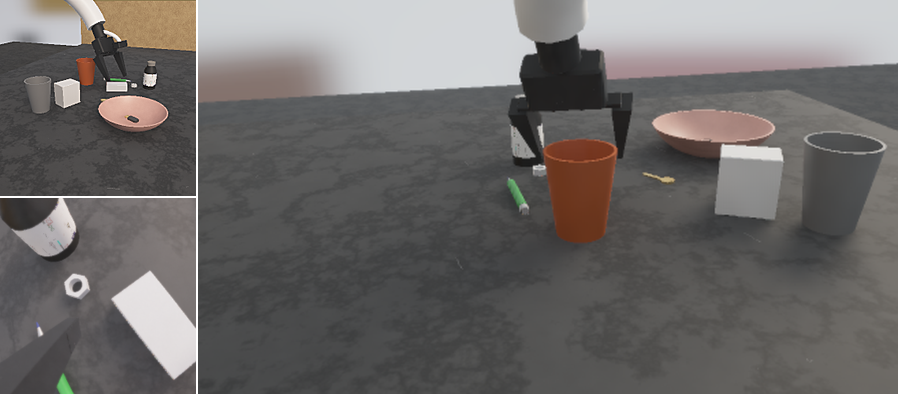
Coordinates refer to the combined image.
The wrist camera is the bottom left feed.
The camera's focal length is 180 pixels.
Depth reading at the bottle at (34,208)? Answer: 4.0 in
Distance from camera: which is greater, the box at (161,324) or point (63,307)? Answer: point (63,307)
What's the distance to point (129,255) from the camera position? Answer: 6.4 in
